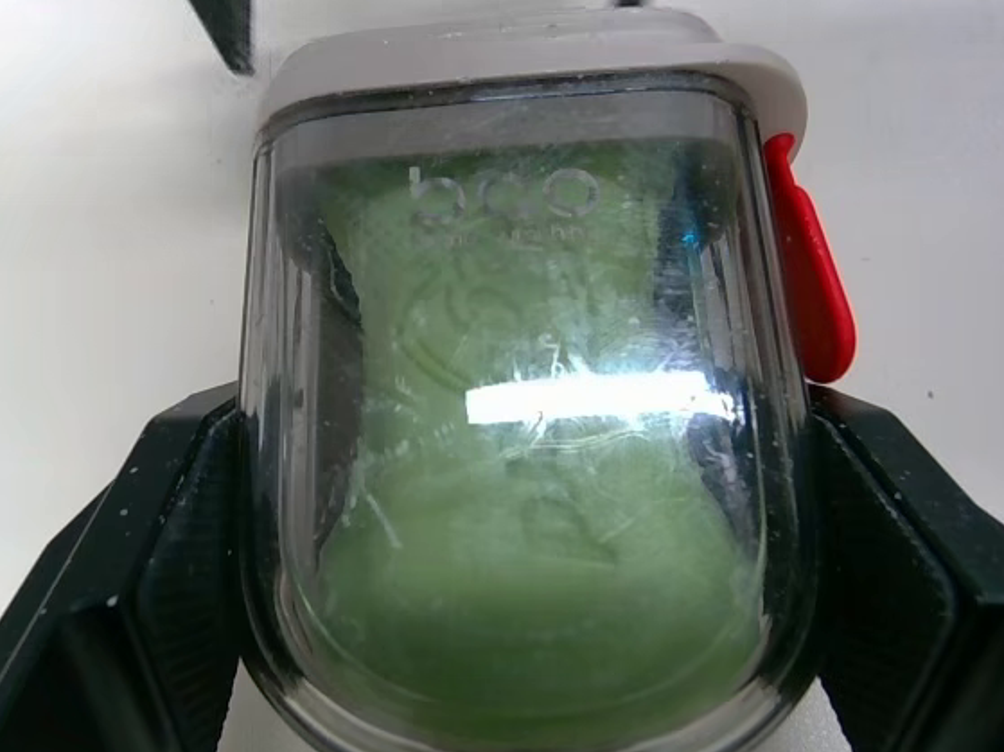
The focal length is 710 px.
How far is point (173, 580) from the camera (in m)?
0.06
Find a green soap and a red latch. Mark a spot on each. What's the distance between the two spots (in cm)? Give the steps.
Green soap: pixel (536, 585), depth ≈ 6.7 cm
Red latch: pixel (819, 304), depth ≈ 8.3 cm
Offset across the image ≈ 4.5 cm
Depth offset = 8.3 - 6.7 = 1.6 cm
Distance = sqrt(offset across the image^2 + depth offset^2) = sqrt(4.5^2 + 1.6^2) = 4.8 cm
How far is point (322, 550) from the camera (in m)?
0.07
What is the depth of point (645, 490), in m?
0.07
